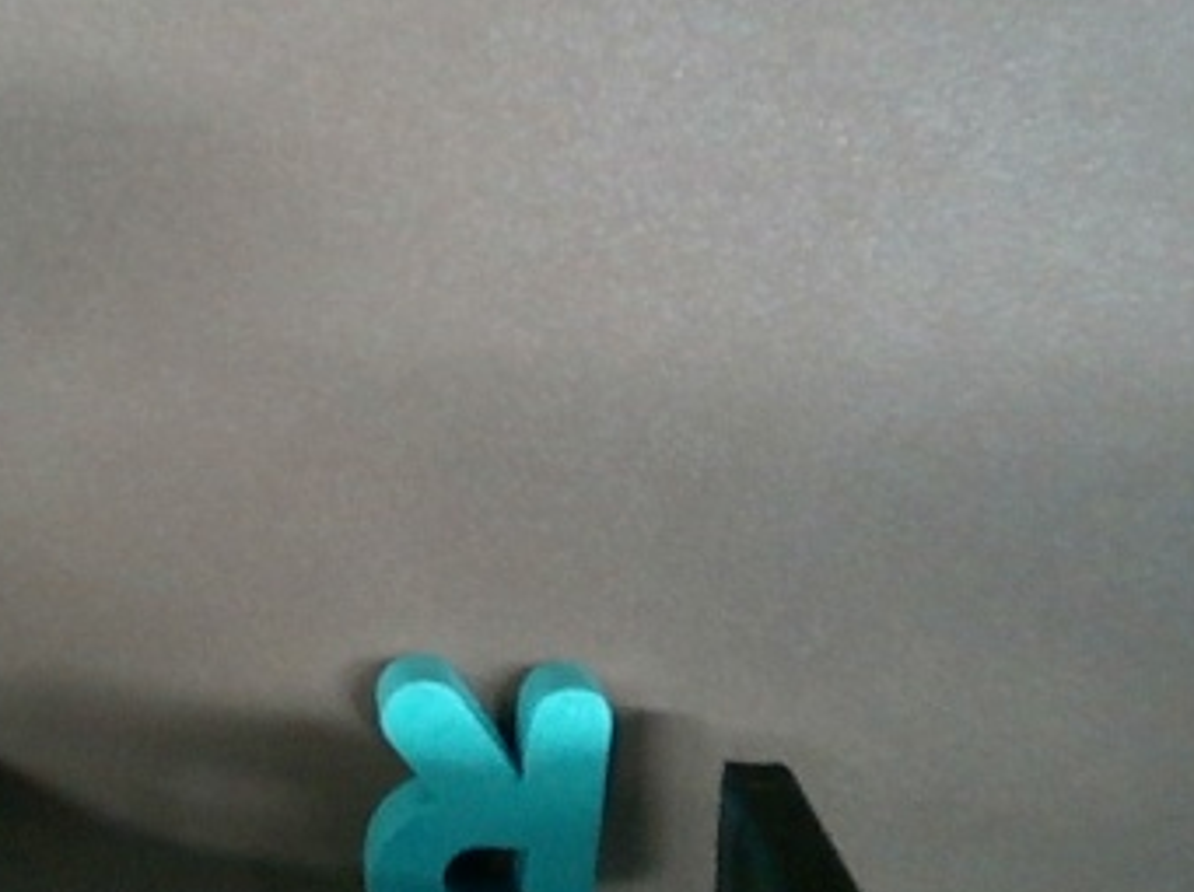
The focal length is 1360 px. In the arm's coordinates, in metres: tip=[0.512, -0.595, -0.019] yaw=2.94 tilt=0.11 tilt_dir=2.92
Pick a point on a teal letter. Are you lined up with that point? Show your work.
Teal letter: at (484, 844)
Where the gripper would land: (321, 828)
Gap right in the picture ≈ 0.017 m
Gap up in the picture ≈ 0.007 m
Picture right, in the arm's axes = (cos(yaw), sin(yaw)) = (cos(2.94), sin(2.94)) = (-0.980, 0.200)
Picture up, in the arm's axes = (-sin(yaw), cos(yaw)) = (-0.200, -0.980)
Move = gap right · picture right + gap up · picture up = 0.017 · (-0.980, 0.200) + 0.007 · (-0.200, -0.980) = (-0.018, -0.003) m
Target = tip + move = (0.512, -0.595) + (-0.018, -0.003) = (0.494, -0.598) m
Length of the move = √((-0.018)² + (-0.003)²) = 0.018 m
Lined up (within 0.02 m)? 0.018 < 0.02, so yes
